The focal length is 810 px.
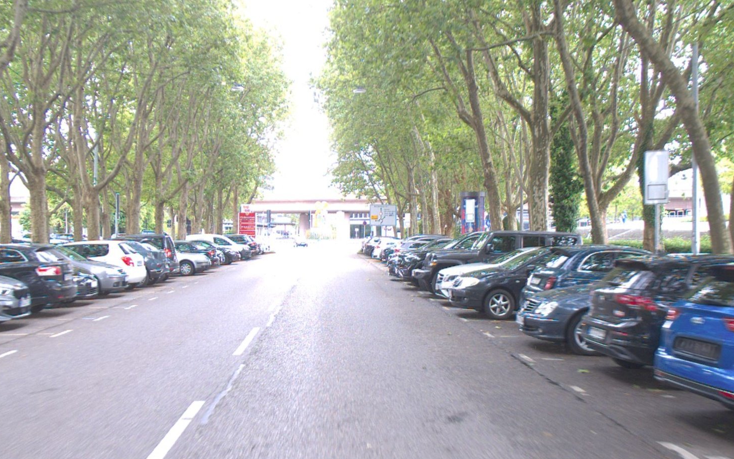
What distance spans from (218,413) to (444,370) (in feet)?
11.3

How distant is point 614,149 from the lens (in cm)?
5422

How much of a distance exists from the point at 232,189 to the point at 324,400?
73.1 metres

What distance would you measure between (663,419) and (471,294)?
9.11 metres

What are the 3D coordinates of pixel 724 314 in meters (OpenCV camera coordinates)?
(2.93, 0.66, 6.67)

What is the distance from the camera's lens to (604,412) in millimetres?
7527

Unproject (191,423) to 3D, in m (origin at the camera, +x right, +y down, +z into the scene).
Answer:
(-1.48, 1.57, 6.81)

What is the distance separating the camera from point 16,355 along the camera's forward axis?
36.7 ft

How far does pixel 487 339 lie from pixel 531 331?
3.52ft

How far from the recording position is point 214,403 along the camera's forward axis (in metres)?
7.63

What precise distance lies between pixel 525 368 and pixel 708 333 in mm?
3459

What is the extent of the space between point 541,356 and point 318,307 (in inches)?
298

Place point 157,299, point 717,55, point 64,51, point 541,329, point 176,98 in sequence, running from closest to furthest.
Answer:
1. point 541,329
2. point 157,299
3. point 64,51
4. point 717,55
5. point 176,98

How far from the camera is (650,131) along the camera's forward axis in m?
37.3

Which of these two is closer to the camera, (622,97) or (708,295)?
(708,295)

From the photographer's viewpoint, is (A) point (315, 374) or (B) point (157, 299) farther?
(B) point (157, 299)

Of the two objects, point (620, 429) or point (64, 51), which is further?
point (64, 51)

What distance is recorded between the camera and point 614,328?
9186mm

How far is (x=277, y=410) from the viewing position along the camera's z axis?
735 cm

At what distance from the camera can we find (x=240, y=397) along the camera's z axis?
26.0 ft

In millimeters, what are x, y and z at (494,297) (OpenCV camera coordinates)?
(2547, 1301, 16233)

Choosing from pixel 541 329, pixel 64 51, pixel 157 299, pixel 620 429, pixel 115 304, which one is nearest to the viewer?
pixel 620 429

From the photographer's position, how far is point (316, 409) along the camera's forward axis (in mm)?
7439
